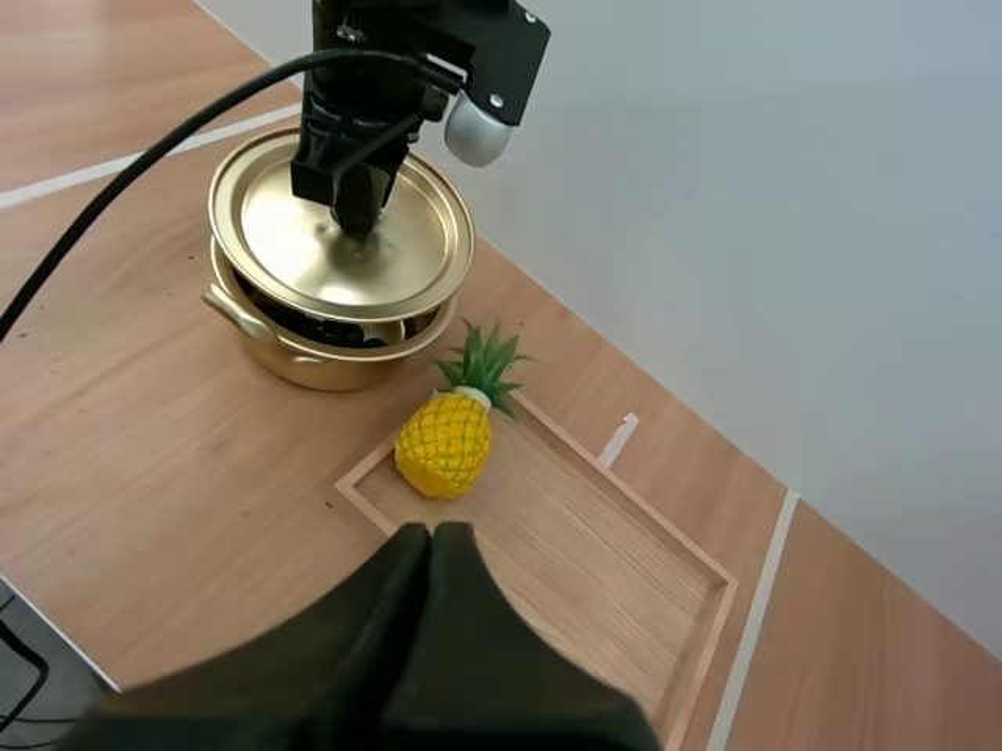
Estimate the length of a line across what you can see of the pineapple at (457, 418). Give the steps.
Actual size ≈ 11.6 cm
Edges: (416, 487), (503, 343)
Apparent size = √((503 − 416)² + (487 − 343)²) = 168 px
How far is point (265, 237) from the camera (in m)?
0.366
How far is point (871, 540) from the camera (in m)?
0.550
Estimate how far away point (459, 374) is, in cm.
41.9
